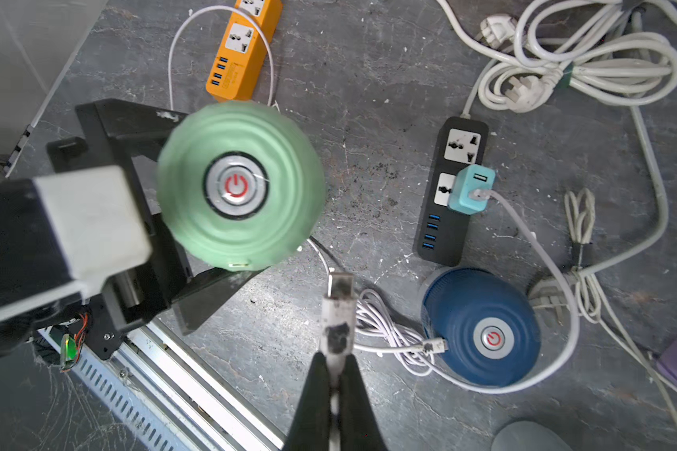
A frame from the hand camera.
**Question:** Held up as a printed transparency and seen from its printed side, which side of the mint green grinder would the teal adapter be on, right or left?
**Answer:** Right

**Question:** To wedge a folded napkin into the gap between the mint green grinder and the teal adapter, which side of the mint green grinder should it go against, from the camera's view: left or right?
**Answer:** Right

**Question:** Which side, left or right, should the arm veer to deliberately nudge the black power strip?
**Answer:** Right

